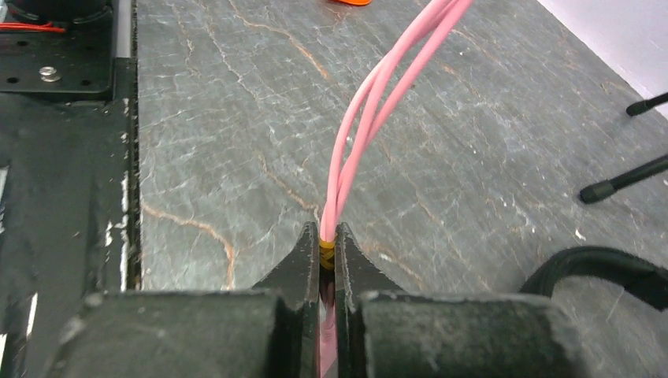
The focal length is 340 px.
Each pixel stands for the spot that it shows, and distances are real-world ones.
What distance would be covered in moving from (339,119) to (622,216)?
304 mm

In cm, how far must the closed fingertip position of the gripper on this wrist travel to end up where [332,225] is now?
2.5

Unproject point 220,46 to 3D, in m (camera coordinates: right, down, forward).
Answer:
(-0.105, -0.136, 0.320)

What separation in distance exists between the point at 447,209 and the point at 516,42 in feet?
1.279

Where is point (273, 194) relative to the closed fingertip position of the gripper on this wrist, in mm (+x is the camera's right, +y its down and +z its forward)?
(-40, -13, 92)

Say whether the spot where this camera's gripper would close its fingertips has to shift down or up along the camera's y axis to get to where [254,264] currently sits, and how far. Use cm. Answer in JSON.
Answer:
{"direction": "down", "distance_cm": 2.9}

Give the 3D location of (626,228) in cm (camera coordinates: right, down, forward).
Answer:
(28.9, 3.8, 33.1)

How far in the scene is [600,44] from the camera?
1.956 ft

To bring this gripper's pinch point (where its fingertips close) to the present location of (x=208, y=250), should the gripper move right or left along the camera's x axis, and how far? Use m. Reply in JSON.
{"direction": "left", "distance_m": 0.074}

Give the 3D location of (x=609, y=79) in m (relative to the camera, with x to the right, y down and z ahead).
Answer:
(0.441, -0.175, 0.537)

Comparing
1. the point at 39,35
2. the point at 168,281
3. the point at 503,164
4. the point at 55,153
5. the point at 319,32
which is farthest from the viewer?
the point at 319,32

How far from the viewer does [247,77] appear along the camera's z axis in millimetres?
304

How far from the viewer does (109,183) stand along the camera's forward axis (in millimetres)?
211

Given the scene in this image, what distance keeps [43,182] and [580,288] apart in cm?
38.5

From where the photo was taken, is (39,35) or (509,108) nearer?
(39,35)

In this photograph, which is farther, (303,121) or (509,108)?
(509,108)

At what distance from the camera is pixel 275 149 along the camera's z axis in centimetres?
26.5

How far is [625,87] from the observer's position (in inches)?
21.09

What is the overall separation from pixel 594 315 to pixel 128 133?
14.59 inches

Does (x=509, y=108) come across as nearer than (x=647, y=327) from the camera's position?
No

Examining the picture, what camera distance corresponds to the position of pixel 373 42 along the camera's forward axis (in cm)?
40.1

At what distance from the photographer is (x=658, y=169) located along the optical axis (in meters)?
0.299

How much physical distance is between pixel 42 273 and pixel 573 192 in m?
0.427

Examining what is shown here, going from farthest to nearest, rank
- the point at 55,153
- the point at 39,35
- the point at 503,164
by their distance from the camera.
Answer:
the point at 503,164, the point at 39,35, the point at 55,153

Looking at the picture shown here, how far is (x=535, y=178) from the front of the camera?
13.23 inches

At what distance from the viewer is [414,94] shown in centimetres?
36.2

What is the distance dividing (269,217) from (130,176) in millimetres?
93
